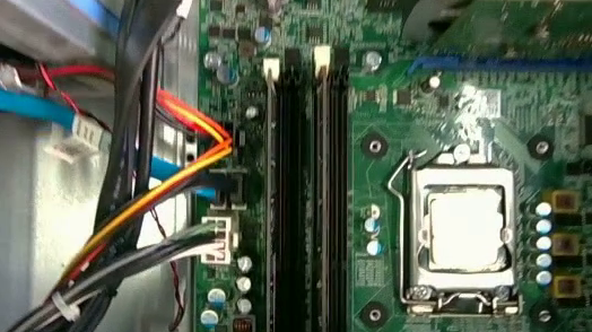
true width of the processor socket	1.8 in.
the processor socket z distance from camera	7.6 in.
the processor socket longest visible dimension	2.6 in.
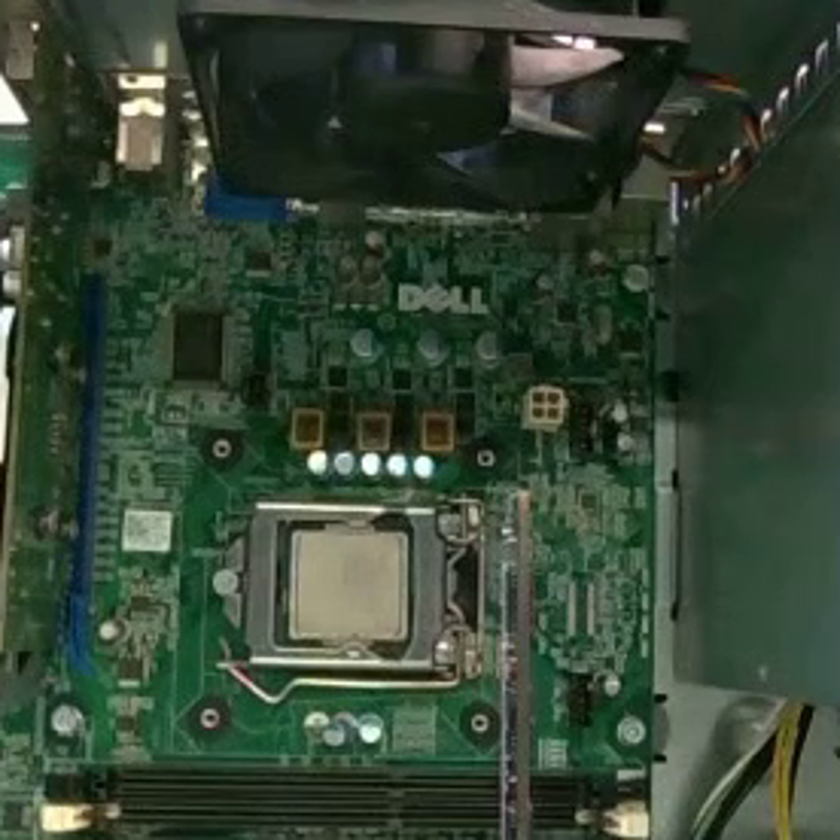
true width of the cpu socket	1.8 in.
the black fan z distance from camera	9.7 in.
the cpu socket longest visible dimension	2.7 in.
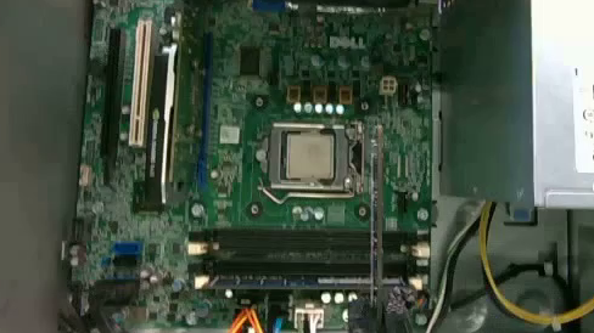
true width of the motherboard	9.9 in.
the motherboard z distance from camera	13.7 in.
